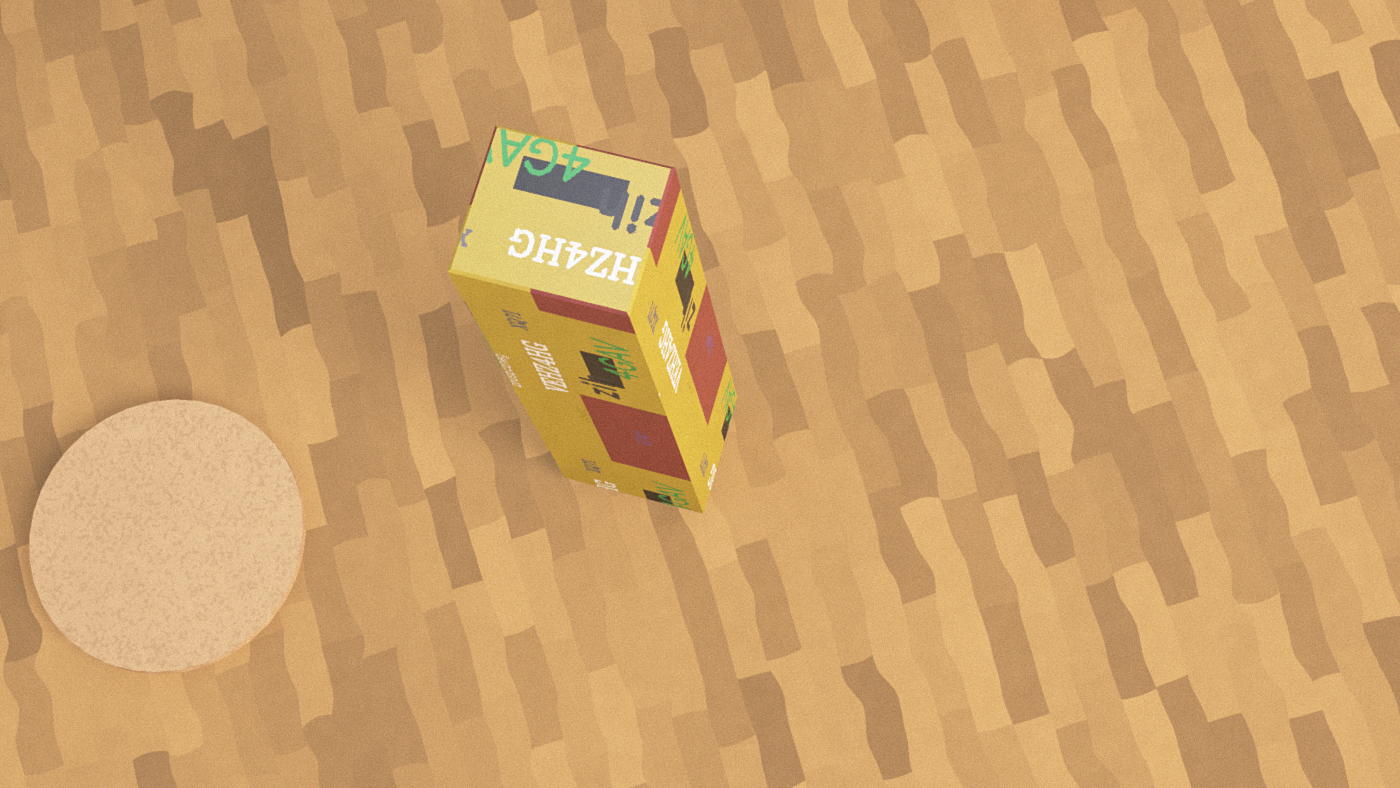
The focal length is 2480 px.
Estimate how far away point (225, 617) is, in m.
0.762
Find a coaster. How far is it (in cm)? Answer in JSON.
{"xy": [167, 536], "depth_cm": 77.1}
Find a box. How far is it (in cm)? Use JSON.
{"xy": [599, 314], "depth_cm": 58.3}
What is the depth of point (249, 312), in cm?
79.5
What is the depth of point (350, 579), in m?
0.766
